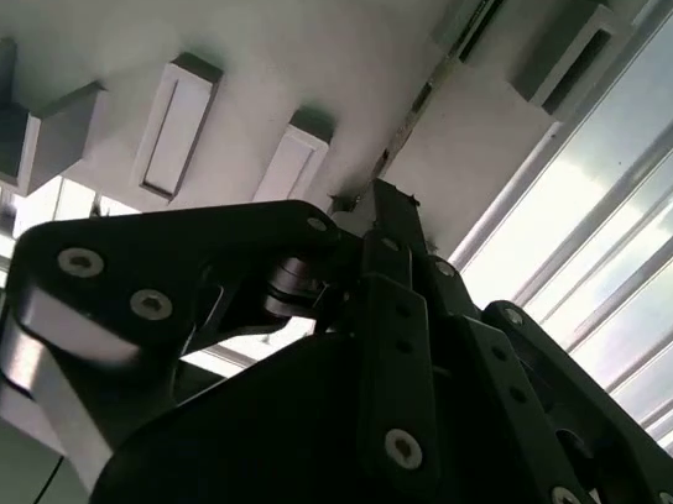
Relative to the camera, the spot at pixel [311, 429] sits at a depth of 0.07 meters.
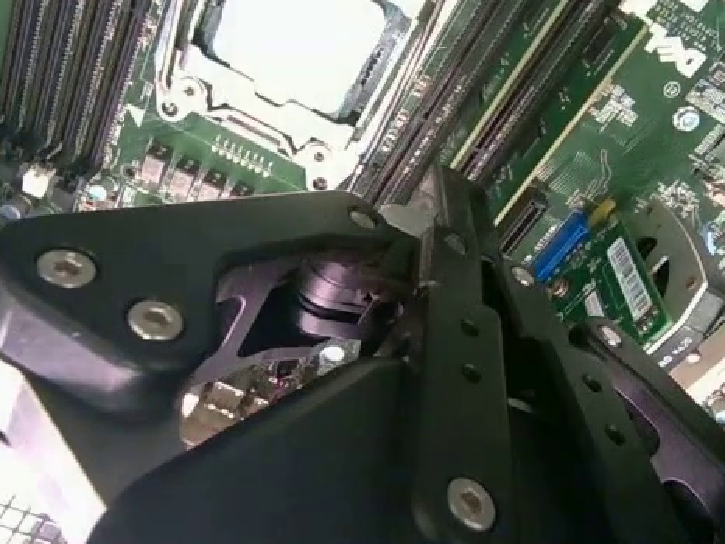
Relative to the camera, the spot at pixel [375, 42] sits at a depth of 0.18 meters.
